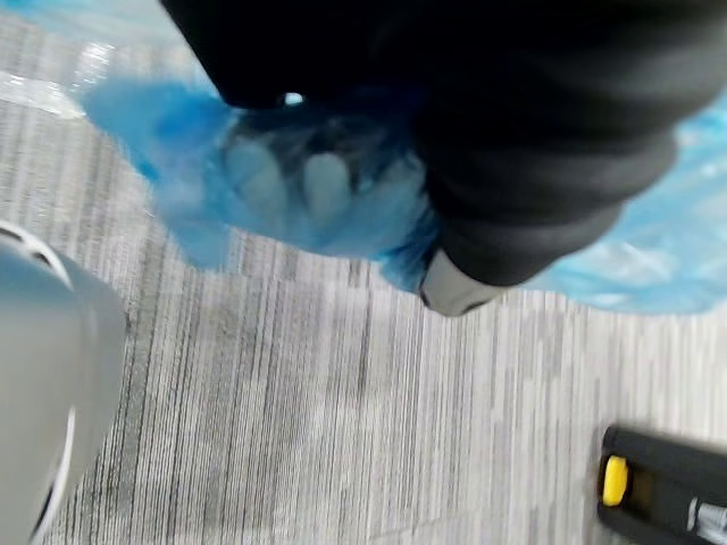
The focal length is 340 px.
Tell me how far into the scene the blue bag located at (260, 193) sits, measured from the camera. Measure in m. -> approximately 0.088 m
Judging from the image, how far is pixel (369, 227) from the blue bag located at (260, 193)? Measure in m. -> approximately 0.029 m
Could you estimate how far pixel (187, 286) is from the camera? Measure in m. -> approximately 0.485 m
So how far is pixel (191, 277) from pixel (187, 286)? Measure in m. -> approximately 0.014 m
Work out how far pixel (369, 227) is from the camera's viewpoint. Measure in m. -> approximately 0.093 m
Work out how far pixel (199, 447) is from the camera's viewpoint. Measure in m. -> approximately 0.491 m
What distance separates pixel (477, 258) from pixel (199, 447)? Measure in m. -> approximately 0.554 m
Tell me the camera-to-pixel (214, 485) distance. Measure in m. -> approximately 0.500 m
